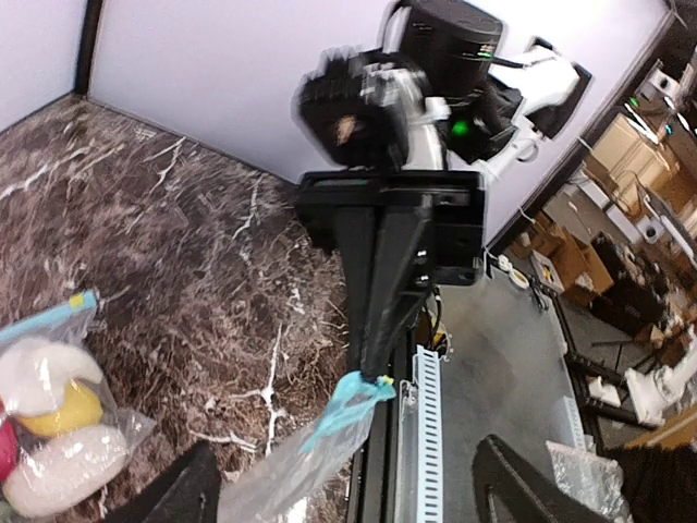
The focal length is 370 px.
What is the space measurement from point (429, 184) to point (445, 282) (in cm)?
6.1

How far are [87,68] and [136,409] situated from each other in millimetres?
734

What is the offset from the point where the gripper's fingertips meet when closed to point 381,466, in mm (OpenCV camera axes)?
(47, 182, 296)

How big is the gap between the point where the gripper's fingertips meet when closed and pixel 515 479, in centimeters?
4.5

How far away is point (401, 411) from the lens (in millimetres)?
451

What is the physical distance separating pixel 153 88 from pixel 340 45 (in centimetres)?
40.1

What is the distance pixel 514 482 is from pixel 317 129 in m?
0.13

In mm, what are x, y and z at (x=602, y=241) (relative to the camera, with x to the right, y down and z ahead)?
(2623, -215, 3079)

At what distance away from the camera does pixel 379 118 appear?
0.396 feet

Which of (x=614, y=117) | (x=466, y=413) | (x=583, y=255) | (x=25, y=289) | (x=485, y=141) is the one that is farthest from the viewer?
(x=583, y=255)

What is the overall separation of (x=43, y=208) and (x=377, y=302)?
49.6cm

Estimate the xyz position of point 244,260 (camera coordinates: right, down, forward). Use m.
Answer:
(-0.133, -0.003, 0.514)

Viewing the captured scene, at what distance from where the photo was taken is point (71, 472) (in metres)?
0.20

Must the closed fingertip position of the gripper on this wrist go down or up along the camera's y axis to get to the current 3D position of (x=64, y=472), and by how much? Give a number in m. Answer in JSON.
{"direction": "down", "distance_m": 0.105}

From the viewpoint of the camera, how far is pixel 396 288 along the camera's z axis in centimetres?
16.4

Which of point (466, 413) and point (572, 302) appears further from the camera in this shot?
point (572, 302)

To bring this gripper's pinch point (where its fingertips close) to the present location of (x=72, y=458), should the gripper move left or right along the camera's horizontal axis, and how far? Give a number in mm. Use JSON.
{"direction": "left", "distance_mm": 207}

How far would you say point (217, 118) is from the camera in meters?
0.69

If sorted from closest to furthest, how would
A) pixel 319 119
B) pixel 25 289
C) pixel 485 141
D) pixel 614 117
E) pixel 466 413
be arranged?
1. pixel 319 119
2. pixel 485 141
3. pixel 25 289
4. pixel 466 413
5. pixel 614 117

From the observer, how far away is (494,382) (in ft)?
1.85

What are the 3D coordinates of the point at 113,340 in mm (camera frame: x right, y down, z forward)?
(-243, 84, 348)

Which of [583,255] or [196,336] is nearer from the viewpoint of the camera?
[196,336]

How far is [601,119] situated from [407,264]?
0.69 metres

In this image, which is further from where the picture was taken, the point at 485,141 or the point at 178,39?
the point at 178,39

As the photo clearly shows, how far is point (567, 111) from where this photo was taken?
39.7 centimetres

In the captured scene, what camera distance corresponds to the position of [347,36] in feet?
1.85

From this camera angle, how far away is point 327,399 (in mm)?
423
